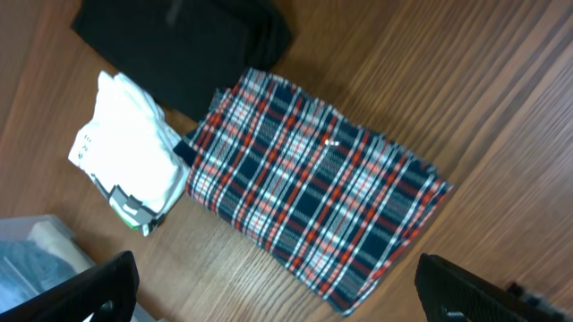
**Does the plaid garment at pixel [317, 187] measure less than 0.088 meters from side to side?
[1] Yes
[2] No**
2

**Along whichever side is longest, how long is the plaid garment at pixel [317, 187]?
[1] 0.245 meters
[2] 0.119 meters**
1

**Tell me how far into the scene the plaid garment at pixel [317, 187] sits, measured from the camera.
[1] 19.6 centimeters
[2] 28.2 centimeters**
2

